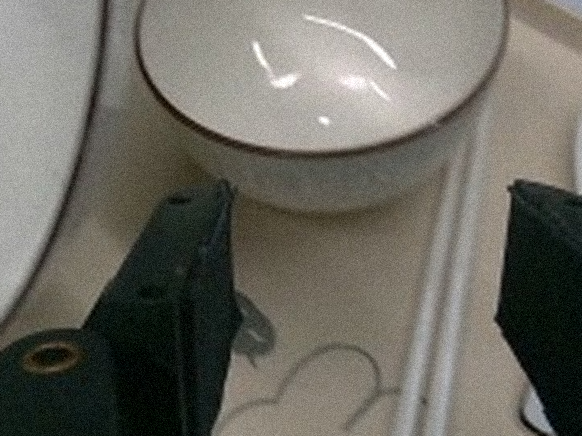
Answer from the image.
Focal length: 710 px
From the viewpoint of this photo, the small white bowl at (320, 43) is 26.5cm away.
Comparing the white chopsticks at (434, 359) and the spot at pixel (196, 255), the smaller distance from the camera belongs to the spot at pixel (196, 255).
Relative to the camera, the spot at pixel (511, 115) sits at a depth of 26.9cm.
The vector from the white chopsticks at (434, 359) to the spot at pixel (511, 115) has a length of 10.4cm.
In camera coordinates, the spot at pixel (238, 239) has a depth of 25.3cm.
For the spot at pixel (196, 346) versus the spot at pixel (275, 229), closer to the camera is the spot at pixel (196, 346).
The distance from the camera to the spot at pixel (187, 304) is 7.6cm.
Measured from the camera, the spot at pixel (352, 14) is 26.1cm away.
